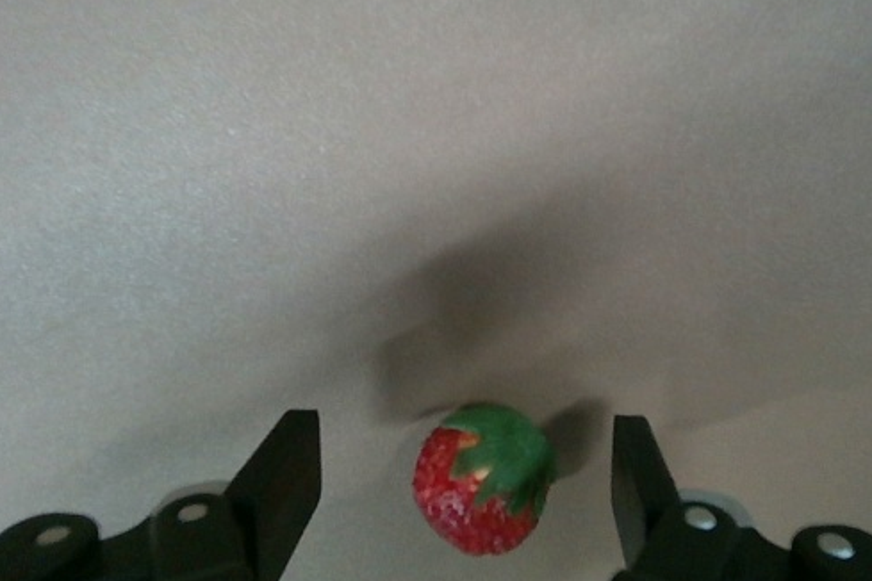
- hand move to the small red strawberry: Right: 0.2 inches, up: 0.3 inches, back: 0.7 inches
